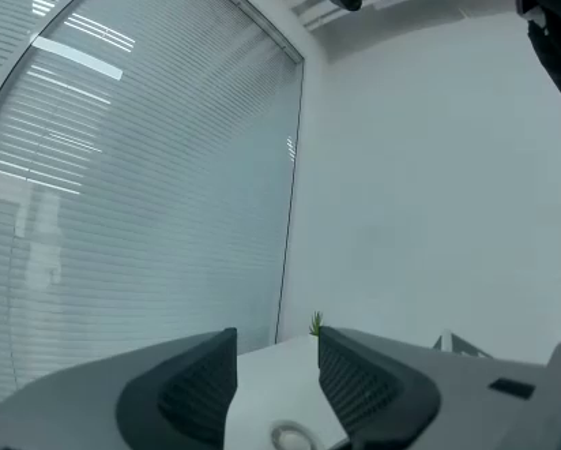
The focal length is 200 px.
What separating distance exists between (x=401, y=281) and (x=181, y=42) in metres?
1.308

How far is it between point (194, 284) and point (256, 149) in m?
0.592

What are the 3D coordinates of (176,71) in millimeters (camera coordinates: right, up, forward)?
(-360, 537, 570)

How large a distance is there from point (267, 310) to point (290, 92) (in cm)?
114.8

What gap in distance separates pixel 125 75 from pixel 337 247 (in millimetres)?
1113

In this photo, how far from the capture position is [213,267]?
0.682 m

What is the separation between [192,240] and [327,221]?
28.34 inches

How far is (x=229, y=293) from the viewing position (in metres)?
0.724

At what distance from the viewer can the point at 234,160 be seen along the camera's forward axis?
29.97 inches

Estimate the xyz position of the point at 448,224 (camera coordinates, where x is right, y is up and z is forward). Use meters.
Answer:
(0.719, 0.003, 0.741)

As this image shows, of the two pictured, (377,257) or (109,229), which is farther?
(377,257)

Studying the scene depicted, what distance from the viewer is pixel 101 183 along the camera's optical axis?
430mm

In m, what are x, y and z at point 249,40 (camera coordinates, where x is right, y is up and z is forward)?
(-0.149, 0.933, 0.822)

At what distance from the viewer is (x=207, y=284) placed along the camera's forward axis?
2.179ft

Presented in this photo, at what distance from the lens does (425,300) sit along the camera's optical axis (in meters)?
0.725

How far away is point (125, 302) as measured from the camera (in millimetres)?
467

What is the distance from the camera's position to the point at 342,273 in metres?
0.983

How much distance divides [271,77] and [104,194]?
0.945 metres

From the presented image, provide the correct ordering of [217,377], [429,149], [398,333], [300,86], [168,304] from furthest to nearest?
[300,86], [429,149], [398,333], [168,304], [217,377]

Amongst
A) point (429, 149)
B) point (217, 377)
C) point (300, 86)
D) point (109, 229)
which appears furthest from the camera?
point (300, 86)

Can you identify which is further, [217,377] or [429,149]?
[429,149]

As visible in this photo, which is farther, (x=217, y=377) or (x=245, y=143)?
(x=245, y=143)

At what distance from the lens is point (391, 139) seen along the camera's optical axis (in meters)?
0.977
